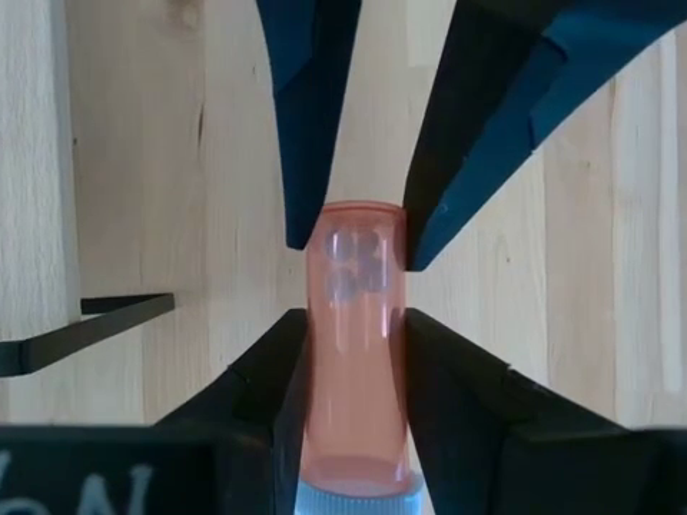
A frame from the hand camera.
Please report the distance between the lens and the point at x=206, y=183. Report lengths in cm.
It's roughly 31.2 cm from the lens.
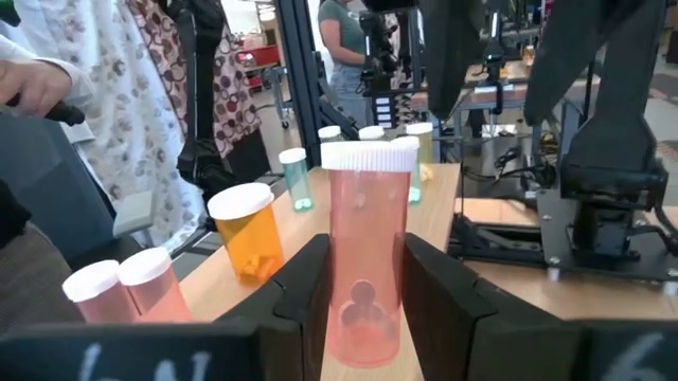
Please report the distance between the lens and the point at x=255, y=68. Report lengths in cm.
It's roughly 443.0 cm from the lens.
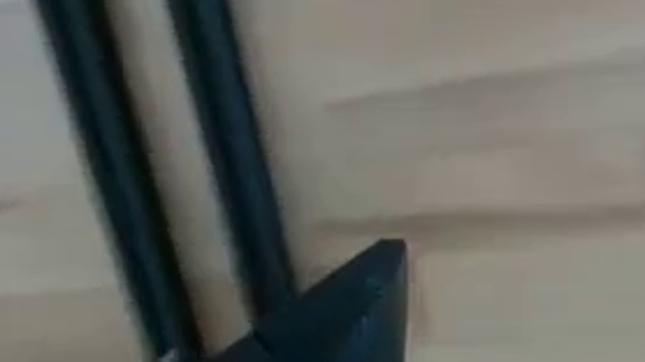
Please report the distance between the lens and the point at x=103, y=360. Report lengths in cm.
It's roughly 40.8 cm from the lens.
